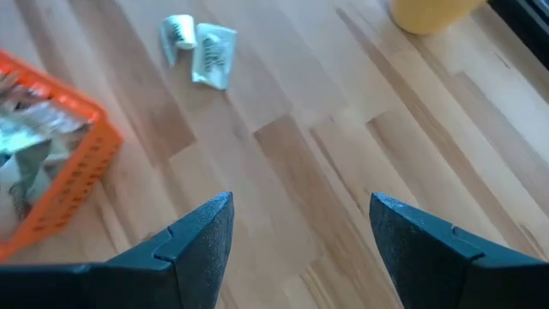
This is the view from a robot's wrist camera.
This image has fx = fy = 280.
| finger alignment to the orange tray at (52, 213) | 17.0cm left, 5.0cm down |
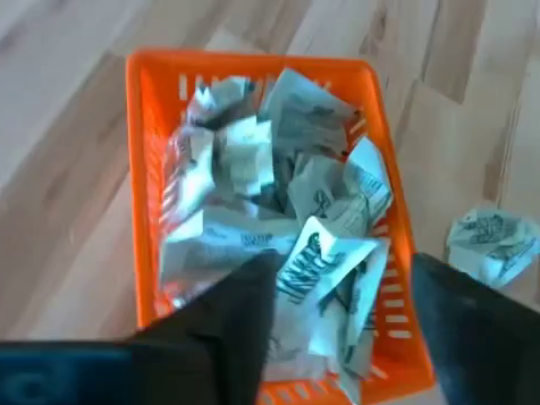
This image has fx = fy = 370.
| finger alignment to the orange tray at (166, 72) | 7.4cm left, 5.6cm up |
